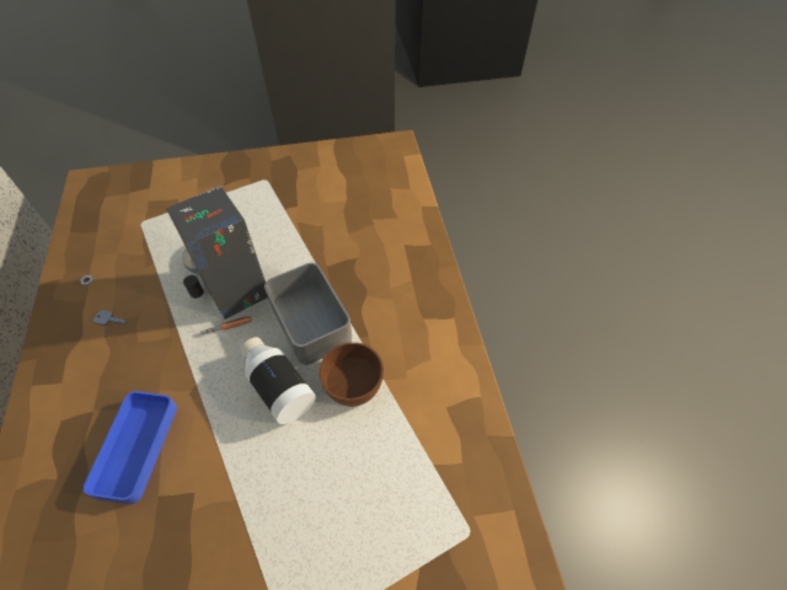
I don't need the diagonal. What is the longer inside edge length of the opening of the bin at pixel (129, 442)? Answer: about 12.4 centimetres
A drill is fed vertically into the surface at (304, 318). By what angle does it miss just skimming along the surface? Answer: about 90 deg
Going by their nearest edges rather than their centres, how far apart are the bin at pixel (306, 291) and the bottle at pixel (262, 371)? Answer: about 1.4 centimetres
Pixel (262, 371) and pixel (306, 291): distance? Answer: about 16.9 centimetres
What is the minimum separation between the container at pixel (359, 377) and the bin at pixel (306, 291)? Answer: about 1.0 centimetres
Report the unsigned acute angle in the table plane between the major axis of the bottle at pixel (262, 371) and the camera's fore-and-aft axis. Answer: about 39 deg
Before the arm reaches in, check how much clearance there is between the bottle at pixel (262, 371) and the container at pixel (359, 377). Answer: about 1.4 centimetres
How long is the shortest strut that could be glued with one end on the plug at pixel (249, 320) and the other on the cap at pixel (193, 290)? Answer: about 6.4 centimetres
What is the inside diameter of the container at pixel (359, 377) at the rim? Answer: about 7.7 centimetres
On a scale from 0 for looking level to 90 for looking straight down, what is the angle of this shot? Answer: about 55 deg
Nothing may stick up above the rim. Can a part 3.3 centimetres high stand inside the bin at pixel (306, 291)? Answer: yes
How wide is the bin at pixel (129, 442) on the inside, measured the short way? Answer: about 5.6 centimetres
